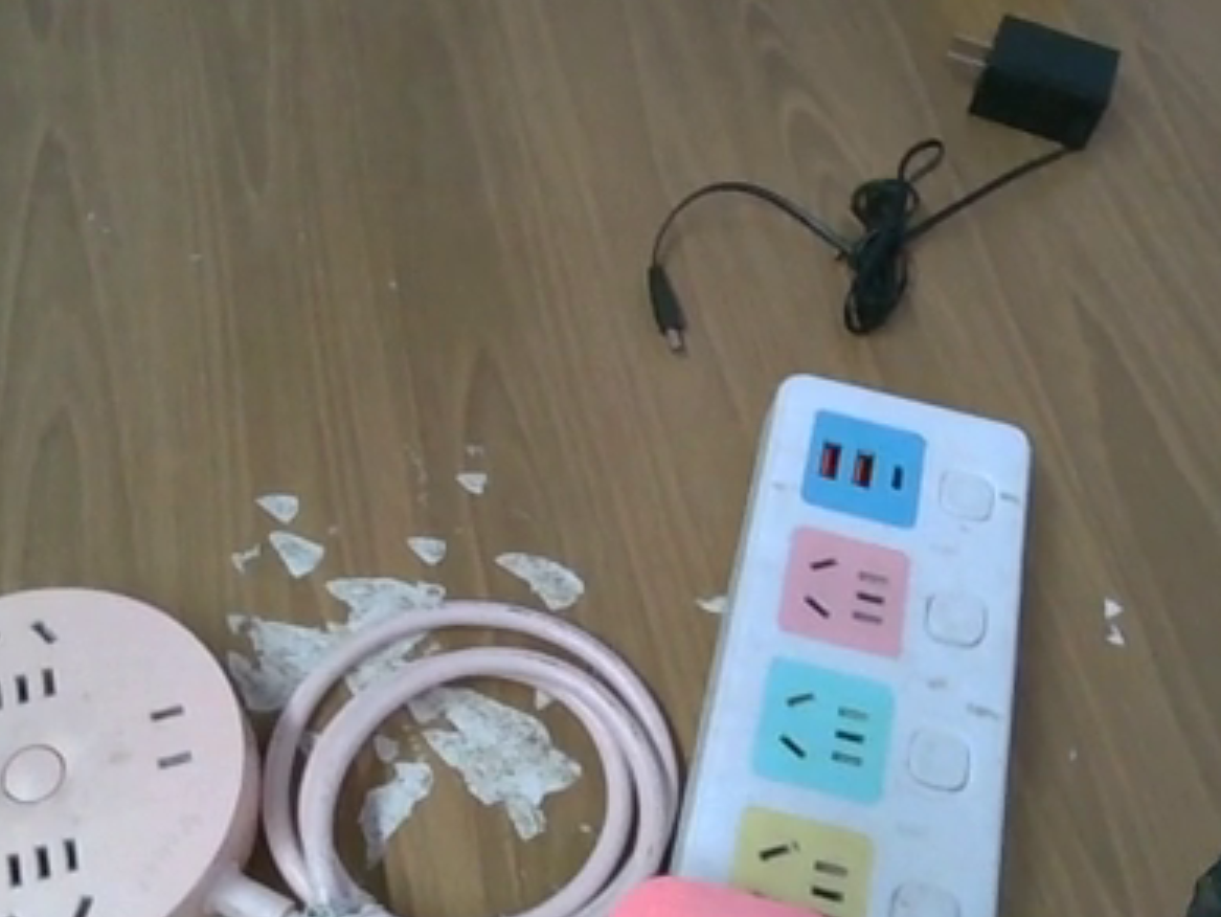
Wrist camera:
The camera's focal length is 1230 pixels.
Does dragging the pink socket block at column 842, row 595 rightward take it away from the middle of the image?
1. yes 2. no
1.
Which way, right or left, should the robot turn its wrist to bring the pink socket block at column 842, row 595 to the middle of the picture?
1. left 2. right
2.
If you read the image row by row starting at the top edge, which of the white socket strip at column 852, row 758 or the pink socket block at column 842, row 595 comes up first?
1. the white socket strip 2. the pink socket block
2.
